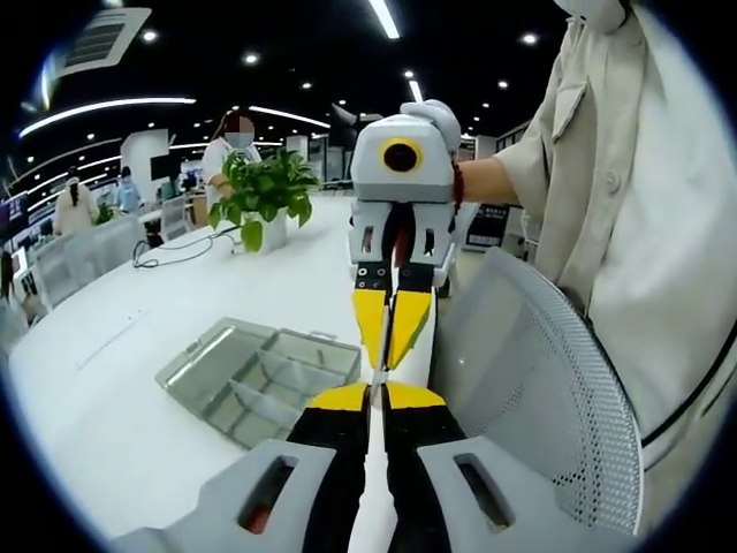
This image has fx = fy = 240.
Of the surface at (516,230) and the surface at (388,187), which sits deeper in the scene?
A: the surface at (388,187)
B: the surface at (516,230)
Answer: B
Ranking the surface at (441,355) and the surface at (305,92) by distance from the camera, which comes out farther?
A: the surface at (441,355)
B: the surface at (305,92)
Answer: B
Give me the direct distance from the surface at (507,430) to the surface at (441,355).
A: 723 millimeters
B: 352 millimeters
C: 1483 millimeters
D: 172 millimeters
Answer: D
Estimate the camera's range to the surface at (388,212).
A: 187 millimeters
B: 376 millimeters
C: 265 millimeters
Answer: A
distance from camera to the surface at (507,430)?
A: 343 millimeters
B: 160 millimeters
Answer: B
What's the camera's distance to the surface at (544,272)?
A: 91 millimeters
B: 232 millimeters
C: 145 millimeters
Answer: B
Find the real distance, not the image one, between the surface at (305,92) and the surface at (544,272).
A: 5400 millimeters
B: 2518 millimeters
C: 11582 millimeters
D: 24843 millimeters
Answer: A
